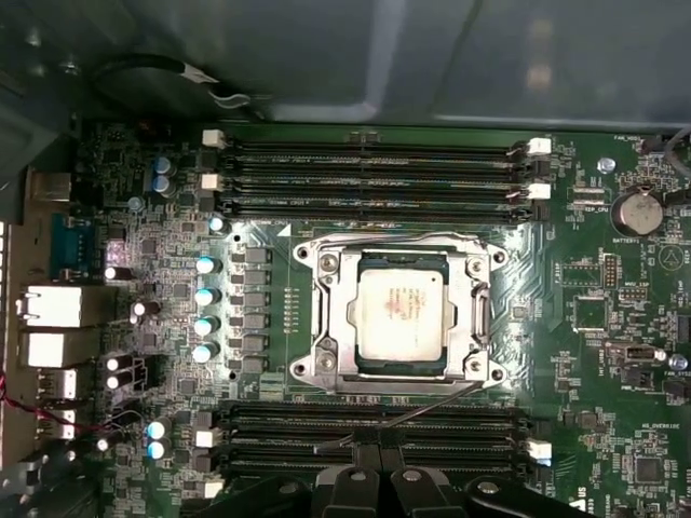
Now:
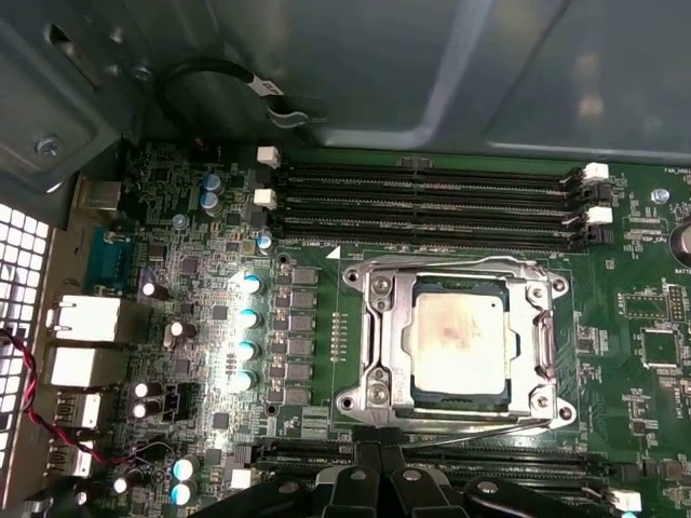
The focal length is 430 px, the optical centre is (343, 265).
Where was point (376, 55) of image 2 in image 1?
[303, 46]
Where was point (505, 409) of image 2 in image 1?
[442, 373]
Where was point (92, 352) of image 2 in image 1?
[61, 336]
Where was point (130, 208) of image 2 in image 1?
[83, 196]
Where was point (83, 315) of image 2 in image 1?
[48, 304]
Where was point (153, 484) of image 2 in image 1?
[133, 440]
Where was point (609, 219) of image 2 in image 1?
[547, 195]
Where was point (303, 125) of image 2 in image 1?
[248, 104]
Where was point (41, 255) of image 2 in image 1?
[1, 252]
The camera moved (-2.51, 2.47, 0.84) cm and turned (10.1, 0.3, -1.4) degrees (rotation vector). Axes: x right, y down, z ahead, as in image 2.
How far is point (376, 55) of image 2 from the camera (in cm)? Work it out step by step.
Same point in image 1: (303, 46)
Lens distortion: small
Corrected for the turn = (303, 46) rotated by (-10.1, -0.3, 1.4) degrees = (308, 134)
Shift in y = 134 - 55 = 79 px
Pixels from centre = 134 - 265 = -131 px
Depth = (focal length * move down - pixels from centre * move ahead) / shift = (430 * 2.47 - (-131) * 0.84) / 79 = (1062.1 - (-110.04)) / 79 = 1172.14 / 79 = 14.8 cm
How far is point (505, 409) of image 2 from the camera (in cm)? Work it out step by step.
Same point in image 1: (442, 373)
Lens distortion: small
Corrected for the turn = (442, 373) rotated by (-10.1, -0.3, 1.4) degrees = (442, 461)
Shift in x = 442 - 505 = -63 px
Pixels from centre = 442 - 343 = 99 px
Depth = (focal length * move right - pixels from centre * move ahead) / shift = (430 * (-2.51) - 99 * 0.84) / (-63) = (-1079.3 - 83.16) / (-63) = -1162.46 / (-63) = 18.5 cm
